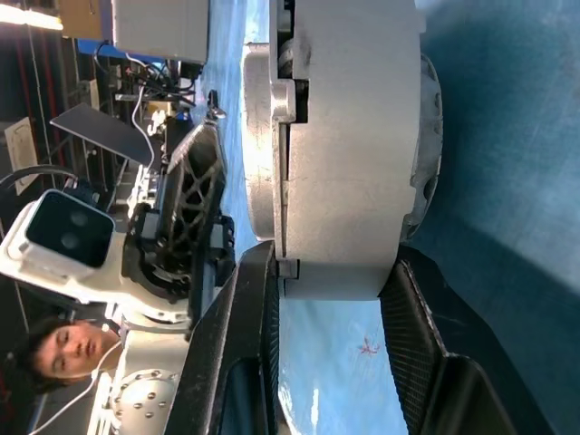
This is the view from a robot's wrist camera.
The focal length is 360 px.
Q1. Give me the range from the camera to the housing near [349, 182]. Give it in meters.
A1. About 0.070 meters from the camera.

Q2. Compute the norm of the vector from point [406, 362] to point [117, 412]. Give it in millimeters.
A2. Just about 245 millimeters.

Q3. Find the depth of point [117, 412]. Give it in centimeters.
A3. The depth is 24.2 centimeters.

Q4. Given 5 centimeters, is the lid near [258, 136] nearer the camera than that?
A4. no

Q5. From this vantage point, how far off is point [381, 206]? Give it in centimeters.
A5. It's 7.1 centimeters away.

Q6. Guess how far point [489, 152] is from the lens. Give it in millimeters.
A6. 88 millimeters or so.

